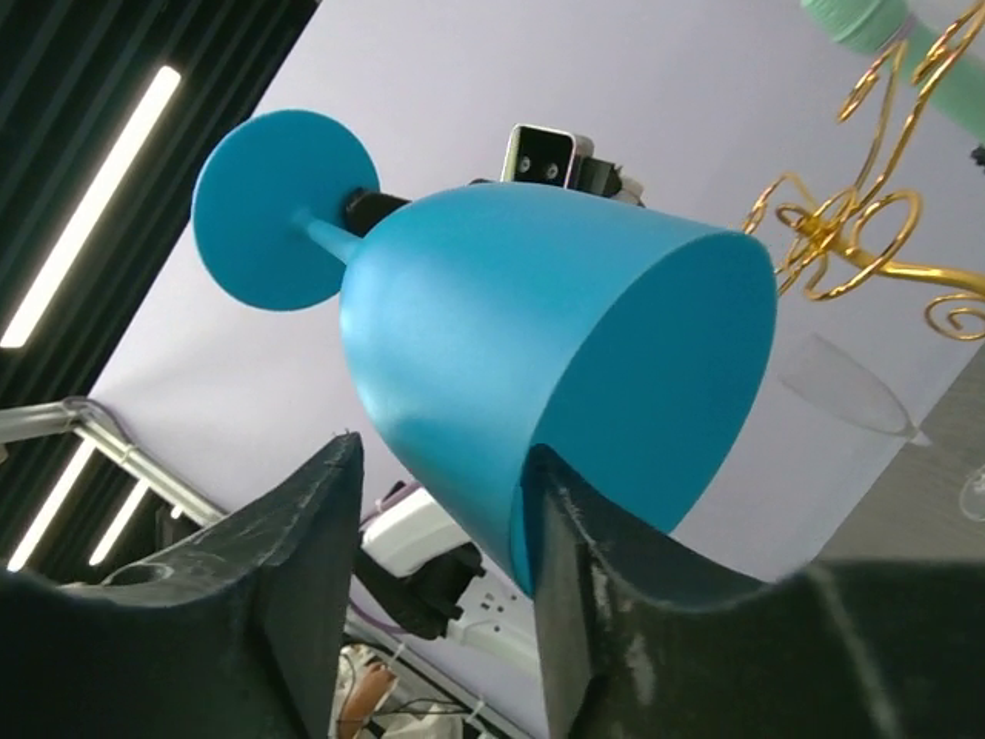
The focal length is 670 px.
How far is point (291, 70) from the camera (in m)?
0.90
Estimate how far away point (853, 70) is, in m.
0.81
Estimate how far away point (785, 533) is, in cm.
85.9
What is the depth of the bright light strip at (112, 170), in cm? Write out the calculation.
Real size: about 117.1 cm
Edge pixels: (9, 348), (172, 69)
Apparent size = sqrt((172 - 9)^2 + (348 - 69)^2) = 323 px
Distance = focal length * real size / apparent size = 670 * 117.1 / 323 = 242.9 cm
